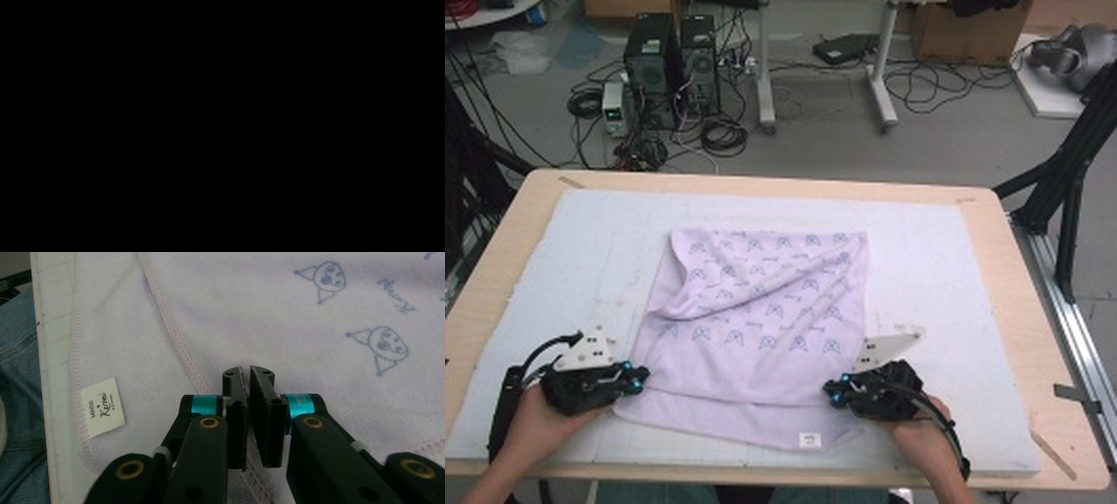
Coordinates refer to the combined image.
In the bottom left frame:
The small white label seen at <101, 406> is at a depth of 5 inches.
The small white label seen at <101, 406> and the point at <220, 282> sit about 4 inches from each other.
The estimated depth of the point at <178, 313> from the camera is 6 inches.
